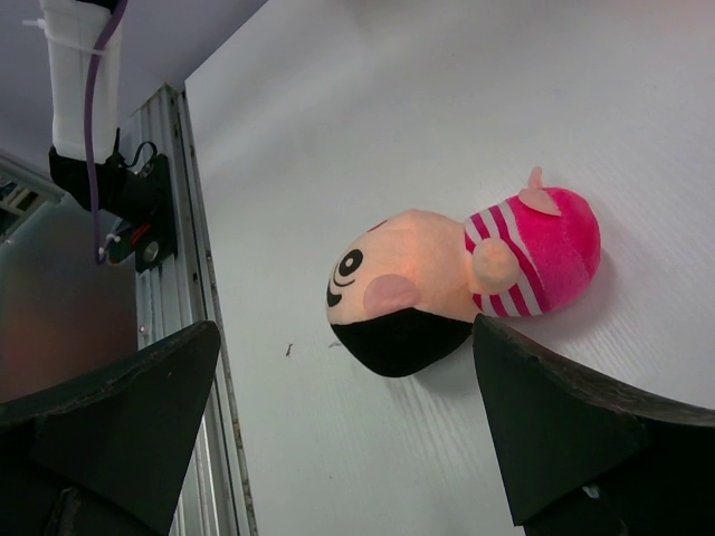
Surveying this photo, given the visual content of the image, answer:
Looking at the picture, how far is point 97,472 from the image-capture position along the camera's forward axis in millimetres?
80

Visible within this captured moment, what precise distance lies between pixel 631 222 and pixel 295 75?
44.1 centimetres

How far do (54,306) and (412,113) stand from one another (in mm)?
617

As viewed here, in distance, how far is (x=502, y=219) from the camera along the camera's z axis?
256 mm

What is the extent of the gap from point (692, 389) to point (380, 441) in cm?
19.4

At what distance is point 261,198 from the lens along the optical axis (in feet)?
1.658

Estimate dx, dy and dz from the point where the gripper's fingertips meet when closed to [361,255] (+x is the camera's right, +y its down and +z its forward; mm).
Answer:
(6, -29, 120)

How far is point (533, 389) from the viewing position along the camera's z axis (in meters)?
0.097

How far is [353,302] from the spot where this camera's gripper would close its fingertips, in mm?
105

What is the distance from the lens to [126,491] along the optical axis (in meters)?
0.090

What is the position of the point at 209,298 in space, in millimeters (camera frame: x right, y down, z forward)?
(-166, 30, 488)

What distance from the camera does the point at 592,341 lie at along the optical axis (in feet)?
0.889

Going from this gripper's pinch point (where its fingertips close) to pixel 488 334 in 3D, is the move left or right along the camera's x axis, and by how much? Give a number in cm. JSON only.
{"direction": "right", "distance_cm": 4.3}

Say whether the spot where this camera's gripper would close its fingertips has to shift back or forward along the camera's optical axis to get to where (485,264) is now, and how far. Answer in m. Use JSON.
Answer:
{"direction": "forward", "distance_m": 0.090}

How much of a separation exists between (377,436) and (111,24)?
410 mm

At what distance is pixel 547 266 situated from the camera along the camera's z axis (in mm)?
236

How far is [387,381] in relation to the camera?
33.5cm

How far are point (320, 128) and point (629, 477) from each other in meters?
0.481

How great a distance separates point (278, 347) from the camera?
0.406m

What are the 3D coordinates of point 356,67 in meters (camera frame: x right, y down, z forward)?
(-0.003, -0.233, 0.504)

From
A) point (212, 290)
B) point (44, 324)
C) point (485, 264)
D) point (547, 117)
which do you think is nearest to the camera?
point (485, 264)

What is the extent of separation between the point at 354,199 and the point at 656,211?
0.806ft

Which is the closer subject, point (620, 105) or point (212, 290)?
point (620, 105)

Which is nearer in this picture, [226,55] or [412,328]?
[412,328]

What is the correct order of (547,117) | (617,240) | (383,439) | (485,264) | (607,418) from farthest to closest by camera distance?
1. (547,117)
2. (383,439)
3. (617,240)
4. (485,264)
5. (607,418)

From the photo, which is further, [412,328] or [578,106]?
[578,106]

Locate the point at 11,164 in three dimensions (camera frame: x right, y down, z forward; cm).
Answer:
(-61.5, -18.8, 77.2)
